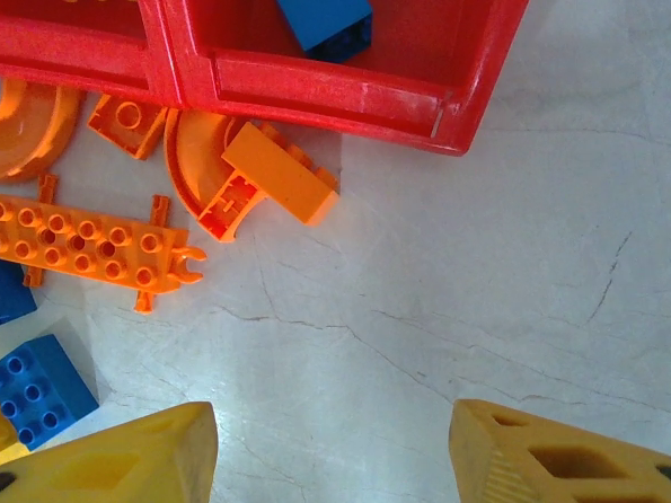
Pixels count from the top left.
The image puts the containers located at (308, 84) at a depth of 17.3 cm.
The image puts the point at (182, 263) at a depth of 21.5 cm.
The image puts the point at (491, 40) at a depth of 14.2 cm.
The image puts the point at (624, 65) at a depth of 20.1 cm.
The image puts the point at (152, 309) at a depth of 22.7 cm.
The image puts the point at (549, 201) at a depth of 20.7 cm.
